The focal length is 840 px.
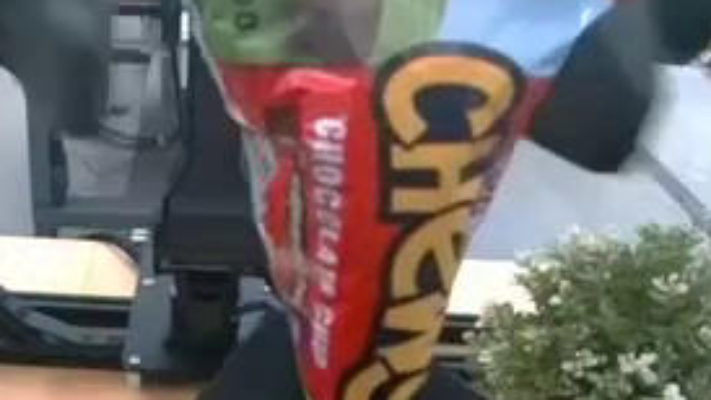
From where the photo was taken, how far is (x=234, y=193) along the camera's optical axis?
595mm

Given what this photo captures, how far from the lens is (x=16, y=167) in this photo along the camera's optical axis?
2566 millimetres

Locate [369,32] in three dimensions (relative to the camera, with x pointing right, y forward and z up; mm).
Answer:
(1, 71, 14)

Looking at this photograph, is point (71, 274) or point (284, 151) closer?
point (284, 151)

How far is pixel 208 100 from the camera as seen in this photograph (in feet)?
1.879

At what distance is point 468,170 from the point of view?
0.073m

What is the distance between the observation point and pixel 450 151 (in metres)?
0.072

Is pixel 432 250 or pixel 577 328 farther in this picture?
pixel 577 328

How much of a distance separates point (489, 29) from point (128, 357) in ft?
2.014

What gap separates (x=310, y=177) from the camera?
7.3 centimetres

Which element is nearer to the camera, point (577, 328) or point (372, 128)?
point (372, 128)

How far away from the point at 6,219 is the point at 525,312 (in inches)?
81.96

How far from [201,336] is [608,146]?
1.892 ft

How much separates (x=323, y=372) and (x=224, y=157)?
519mm

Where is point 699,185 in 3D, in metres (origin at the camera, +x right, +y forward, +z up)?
(1.238, 3.254, 0.048)

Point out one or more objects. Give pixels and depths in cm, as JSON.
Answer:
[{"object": "blue-and-red Chewy granola bar", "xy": [387, 157], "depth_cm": 7.2}]

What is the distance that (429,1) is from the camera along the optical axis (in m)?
0.071

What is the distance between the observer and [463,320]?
0.750m
